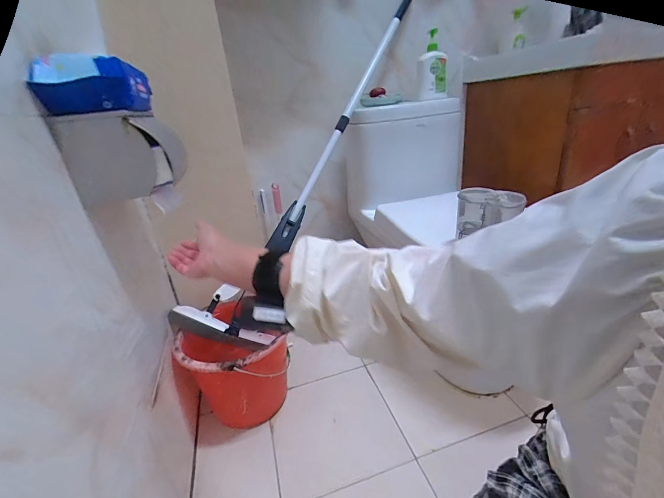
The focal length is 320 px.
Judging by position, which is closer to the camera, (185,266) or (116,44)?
(185,266)

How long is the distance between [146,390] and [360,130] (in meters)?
0.862

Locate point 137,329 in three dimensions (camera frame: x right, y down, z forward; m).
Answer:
(-0.354, 0.147, 0.591)

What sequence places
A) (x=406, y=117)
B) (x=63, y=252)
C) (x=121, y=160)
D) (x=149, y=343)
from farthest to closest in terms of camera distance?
(x=406, y=117) → (x=149, y=343) → (x=121, y=160) → (x=63, y=252)

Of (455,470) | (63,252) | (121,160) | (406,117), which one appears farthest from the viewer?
(406,117)

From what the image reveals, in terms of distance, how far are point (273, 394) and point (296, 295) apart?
63.7 centimetres

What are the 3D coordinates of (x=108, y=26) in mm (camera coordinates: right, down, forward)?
(-429, -429, 625)

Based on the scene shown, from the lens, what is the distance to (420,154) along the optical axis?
1.194 meters

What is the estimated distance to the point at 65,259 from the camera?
0.420m

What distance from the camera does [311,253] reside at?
1.214 feet

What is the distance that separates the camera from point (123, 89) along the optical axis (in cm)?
46.1

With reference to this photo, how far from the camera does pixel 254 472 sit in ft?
2.347

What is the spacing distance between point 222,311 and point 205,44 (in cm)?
62.8

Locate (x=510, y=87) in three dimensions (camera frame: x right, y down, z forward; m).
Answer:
(0.515, -0.466, 0.937)

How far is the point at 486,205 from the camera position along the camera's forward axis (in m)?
0.614

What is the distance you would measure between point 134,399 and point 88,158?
0.388 meters

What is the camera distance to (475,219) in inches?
26.19

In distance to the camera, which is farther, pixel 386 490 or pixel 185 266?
pixel 386 490

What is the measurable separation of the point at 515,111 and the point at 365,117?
52.8 centimetres

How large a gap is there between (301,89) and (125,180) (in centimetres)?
70.0

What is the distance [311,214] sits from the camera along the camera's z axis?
1275 mm

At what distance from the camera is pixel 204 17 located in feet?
2.132

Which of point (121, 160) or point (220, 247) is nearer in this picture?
point (220, 247)
